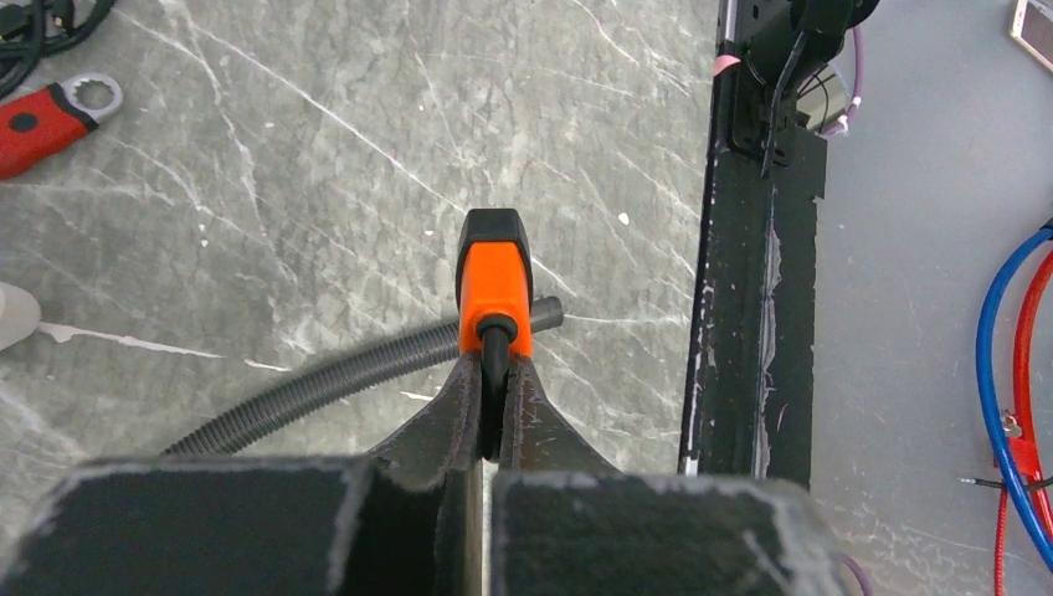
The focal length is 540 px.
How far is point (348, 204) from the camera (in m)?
0.376
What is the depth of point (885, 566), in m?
0.451
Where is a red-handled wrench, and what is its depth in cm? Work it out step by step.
Location: (45, 118)
Endpoints: (41, 89), (65, 146)
Apparent span = sqrt((65 - 41)**2 + (146 - 89)**2) = 62 px
Physical span ~ 3.6 cm
Distance from the camera = focal length * physical span / apparent span = 540 * 3.6 / 62 = 31.4 cm
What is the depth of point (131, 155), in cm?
34.0
